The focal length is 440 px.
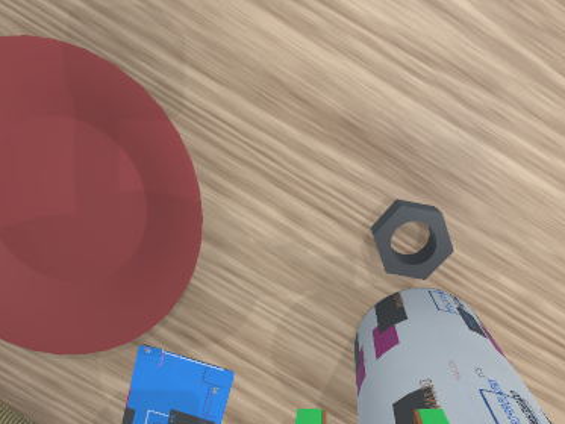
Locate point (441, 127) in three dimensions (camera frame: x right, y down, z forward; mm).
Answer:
(73, -39, 201)

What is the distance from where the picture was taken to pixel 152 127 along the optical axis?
20.2cm

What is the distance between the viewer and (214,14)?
204 millimetres

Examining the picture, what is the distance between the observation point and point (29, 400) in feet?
0.853

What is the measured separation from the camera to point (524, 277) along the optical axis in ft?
0.687

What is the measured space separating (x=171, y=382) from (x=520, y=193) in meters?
0.205

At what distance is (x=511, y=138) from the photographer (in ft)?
0.649

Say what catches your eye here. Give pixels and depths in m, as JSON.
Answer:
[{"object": "card", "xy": [171, 418], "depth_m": 0.250}, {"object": "can", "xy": [480, 405], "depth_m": 0.123}, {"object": "nut", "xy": [417, 259], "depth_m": 0.204}, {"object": "plate", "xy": [55, 196], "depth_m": 0.228}]

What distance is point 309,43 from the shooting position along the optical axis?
201 mm

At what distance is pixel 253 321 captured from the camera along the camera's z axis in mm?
233

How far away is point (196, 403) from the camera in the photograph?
24.6 centimetres

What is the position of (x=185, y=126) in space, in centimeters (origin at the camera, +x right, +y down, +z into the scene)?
(-4.5, -4.0, 21.6)

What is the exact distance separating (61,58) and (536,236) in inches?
9.03
